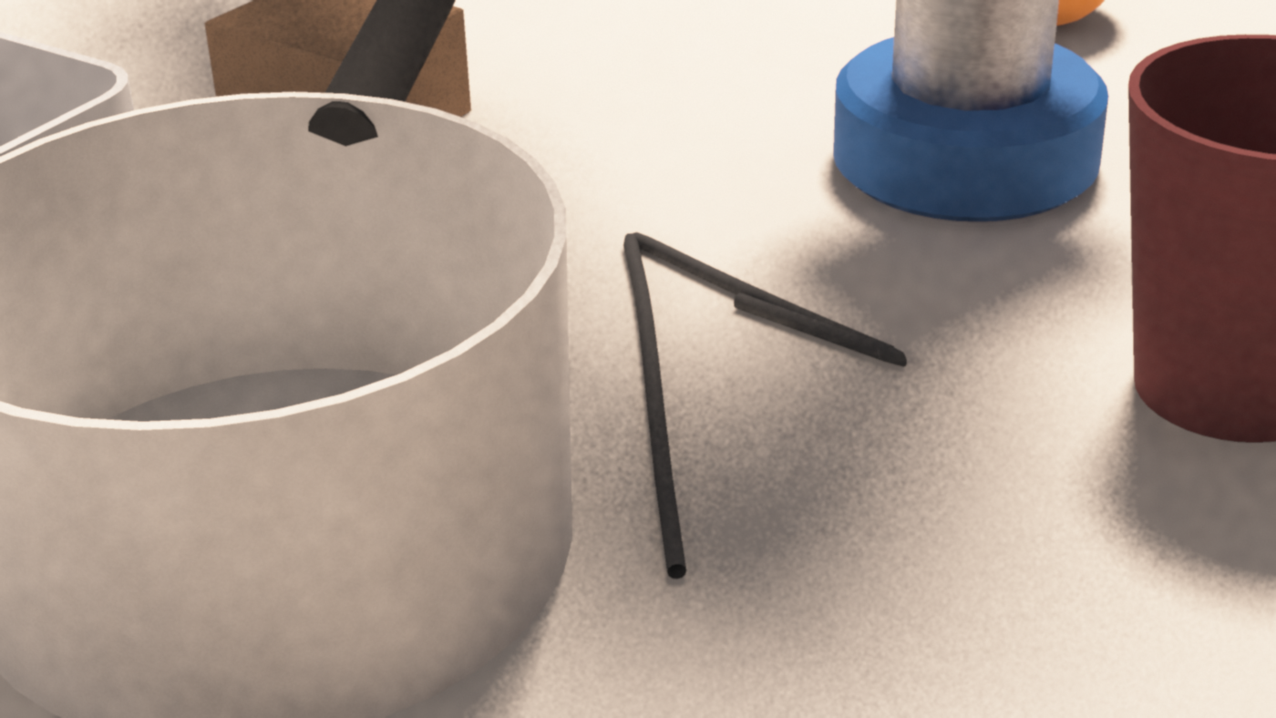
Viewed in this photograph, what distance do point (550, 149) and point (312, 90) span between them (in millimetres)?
91

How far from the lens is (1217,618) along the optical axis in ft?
1.628

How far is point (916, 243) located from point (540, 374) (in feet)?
0.767

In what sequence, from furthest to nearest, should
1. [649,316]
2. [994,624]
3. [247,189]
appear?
[649,316]
[247,189]
[994,624]

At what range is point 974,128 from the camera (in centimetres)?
66.0

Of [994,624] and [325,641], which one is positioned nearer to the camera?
[325,641]

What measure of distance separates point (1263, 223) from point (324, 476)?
0.258 metres

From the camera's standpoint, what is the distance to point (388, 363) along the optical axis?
59.3 centimetres

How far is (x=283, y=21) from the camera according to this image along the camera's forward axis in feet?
2.396

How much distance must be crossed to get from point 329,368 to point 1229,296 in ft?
0.879

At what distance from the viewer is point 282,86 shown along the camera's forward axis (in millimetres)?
722

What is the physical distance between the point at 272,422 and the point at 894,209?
1.072 feet

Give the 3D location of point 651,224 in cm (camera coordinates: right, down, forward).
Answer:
(0.5, -4.7, 68.0)

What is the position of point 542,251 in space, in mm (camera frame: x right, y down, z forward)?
(-25, -29, 516)

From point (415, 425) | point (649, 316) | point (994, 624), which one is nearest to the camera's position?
point (415, 425)

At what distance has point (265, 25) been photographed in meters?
0.728

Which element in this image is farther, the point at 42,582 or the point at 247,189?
the point at 247,189

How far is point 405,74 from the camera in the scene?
0.572 metres

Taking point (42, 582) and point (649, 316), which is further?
point (649, 316)

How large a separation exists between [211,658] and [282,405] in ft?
0.475

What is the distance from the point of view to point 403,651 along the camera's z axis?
46.5 cm

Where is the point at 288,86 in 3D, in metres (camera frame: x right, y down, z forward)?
(-0.130, -0.102, 0.720)

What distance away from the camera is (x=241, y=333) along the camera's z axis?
58.9cm
